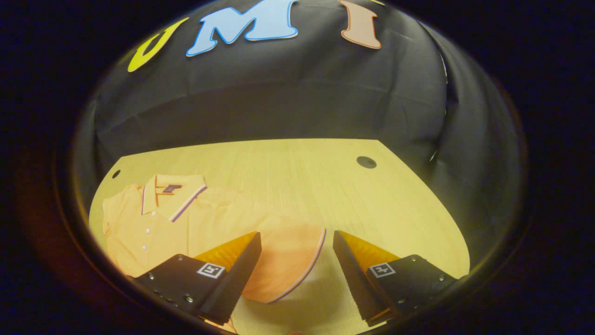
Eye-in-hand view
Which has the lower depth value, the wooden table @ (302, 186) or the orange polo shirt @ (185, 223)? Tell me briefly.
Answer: The orange polo shirt.
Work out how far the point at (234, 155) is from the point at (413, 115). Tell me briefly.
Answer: Estimated: 0.575 m.
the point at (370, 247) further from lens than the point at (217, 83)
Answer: no
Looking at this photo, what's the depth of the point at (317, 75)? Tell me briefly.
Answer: 0.335 m or so.
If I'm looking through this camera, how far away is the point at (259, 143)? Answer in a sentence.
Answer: It's 0.382 m away.
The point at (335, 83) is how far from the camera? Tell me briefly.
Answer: Estimated at 0.352 m.
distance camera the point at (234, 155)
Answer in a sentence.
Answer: The depth is 0.328 m.
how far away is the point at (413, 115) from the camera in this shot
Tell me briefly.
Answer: 0.359 m or so.
